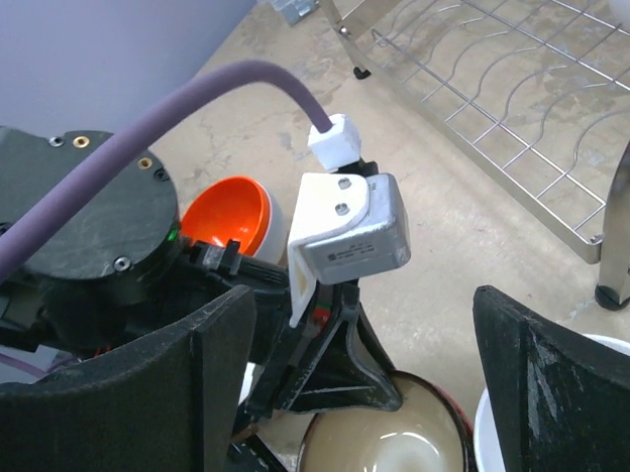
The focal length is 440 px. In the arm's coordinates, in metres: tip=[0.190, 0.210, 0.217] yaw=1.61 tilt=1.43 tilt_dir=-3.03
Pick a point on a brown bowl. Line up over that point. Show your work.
Brown bowl: at (406, 446)
Going straight down, the gripper lands at: (490, 401)
Offset right in the image ≈ -0.056 m
Offset up in the image ≈ -0.031 m
Image right, in the arm's axes = (cos(yaw), sin(yaw)) = (cos(1.61), sin(1.61)) = (-0.039, 0.999)
Image up, in the arm's axes = (-sin(yaw), cos(yaw)) = (-0.999, -0.039)
Move = offset right × image right + offset up × image up = -0.056 × (-0.039, 0.999) + (-0.031) × (-0.999, -0.039) = (0.033, -0.055) m
New position = tip + move = (0.190, 0.210) + (0.033, -0.055) = (0.223, 0.155) m
Length of the move = √(0.033² + (-0.055)²) = 0.064 m
Lined up before the move (within 0.02 m)? 0.064 ≥ 0.02, so no
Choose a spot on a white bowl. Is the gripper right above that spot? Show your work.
White bowl: at (487, 444)
Going straight down, the gripper lands at: (490, 401)
Offset right in the image ≈ 0.009 m
Offset up in the image ≈ -0.036 m
Image right, in the arm's axes = (cos(yaw), sin(yaw)) = (cos(1.61), sin(1.61)) = (-0.039, 0.999)
Image up, in the arm's axes = (-sin(yaw), cos(yaw)) = (-0.999, -0.039)
Move = offset right × image right + offset up × image up = 0.009 × (-0.039, 0.999) + (-0.036) × (-0.999, -0.039) = (0.036, 0.010) m
New position = tip + move = (0.190, 0.210) + (0.036, 0.010) = (0.226, 0.220) m
Length of the move = √(0.036² + 0.010²) = 0.037 m
Lined up (within 0.02 m)? 0.037 ≥ 0.02, so no
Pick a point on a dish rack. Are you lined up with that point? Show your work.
Dish rack: at (597, 116)
Going straight down, the gripper lands at: (490, 401)
Offset right in the image ≈ 0.124 m
Offset up in the image ≈ 0.227 m
Image right, in the arm's axes = (cos(yaw), sin(yaw)) = (cos(1.61), sin(1.61)) = (-0.039, 0.999)
Image up, in the arm's axes = (-sin(yaw), cos(yaw)) = (-0.999, -0.039)
Move = offset right × image right + offset up × image up = 0.124 × (-0.039, 0.999) + 0.227 × (-0.999, -0.039) = (-0.232, 0.115) m
New position = tip + move = (0.190, 0.210) + (-0.232, 0.115) = (-0.042, 0.325) m
Length of the move = √((-0.232)² + 0.115²) = 0.259 m
Lined up (within 0.02 m)? 0.259 ≥ 0.02, so no
